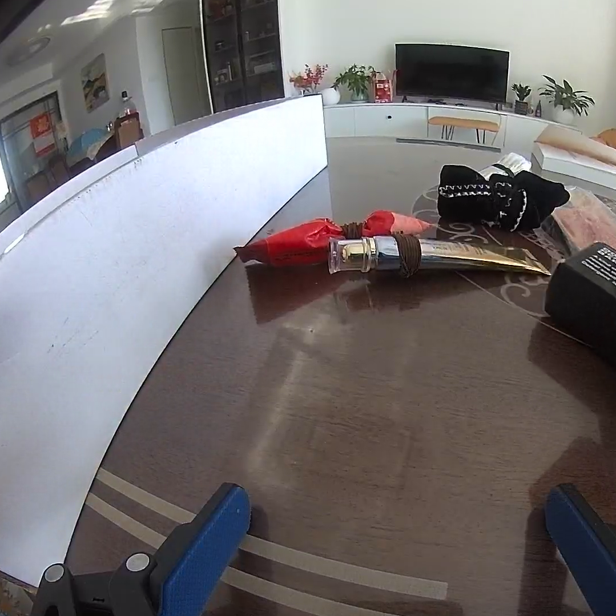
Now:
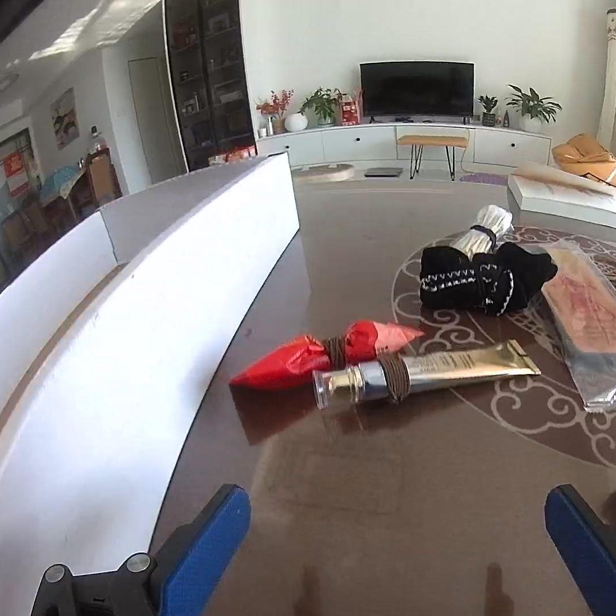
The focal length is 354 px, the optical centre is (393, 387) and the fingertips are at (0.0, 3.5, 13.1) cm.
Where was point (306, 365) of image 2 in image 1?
[323, 240]
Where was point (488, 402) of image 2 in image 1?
[498, 288]
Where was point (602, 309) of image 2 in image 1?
[613, 239]
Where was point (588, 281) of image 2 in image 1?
[601, 218]
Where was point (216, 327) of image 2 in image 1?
[239, 219]
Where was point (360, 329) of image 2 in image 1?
[378, 215]
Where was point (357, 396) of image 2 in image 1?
[369, 264]
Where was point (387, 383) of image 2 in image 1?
[400, 253]
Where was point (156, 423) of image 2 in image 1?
[167, 279]
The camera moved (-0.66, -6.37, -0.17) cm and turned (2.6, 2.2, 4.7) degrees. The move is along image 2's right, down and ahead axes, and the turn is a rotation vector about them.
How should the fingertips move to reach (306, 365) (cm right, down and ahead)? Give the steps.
Match in image 1: (323, 240)
Lens distortion: too large to triangulate
Depth by eye ≈ 20.5 cm
Right of the camera ≈ -5.2 cm
Down from the camera ≈ -1.3 cm
From the fingertips = (right, down, depth) - fingertips = (-5.2, -1.3, 20.5) - (0.0, 3.5, 13.1) = (-5.2, -4.8, 7.4) cm
Between the fingers? no
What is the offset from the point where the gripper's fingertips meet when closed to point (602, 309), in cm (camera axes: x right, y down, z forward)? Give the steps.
Match in image 1: (613, 239)
Lens distortion: too large to triangulate
Depth by eye ≈ 25.0 cm
Right of the camera ≈ 17.2 cm
Down from the camera ≈ -6.4 cm
From the fingertips = (right, down, depth) - fingertips = (17.2, -6.4, 25.0) - (0.0, 3.5, 13.1) = (17.2, -9.9, 11.9) cm
Between the fingers? no
